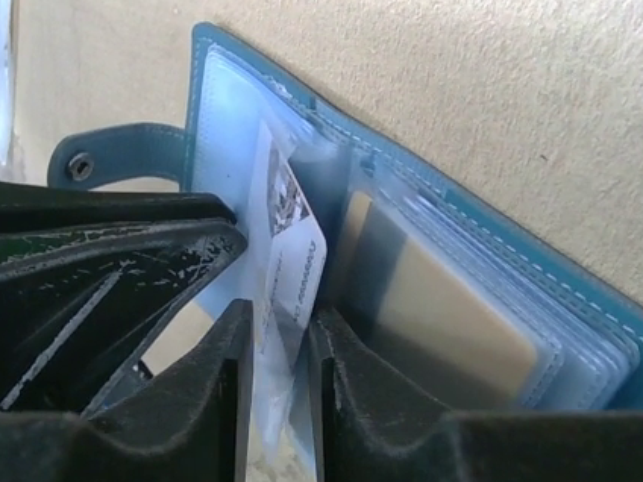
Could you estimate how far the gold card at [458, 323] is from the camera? 123 mm
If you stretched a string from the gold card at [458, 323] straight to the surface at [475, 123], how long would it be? 40 mm
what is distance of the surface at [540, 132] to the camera 108 mm
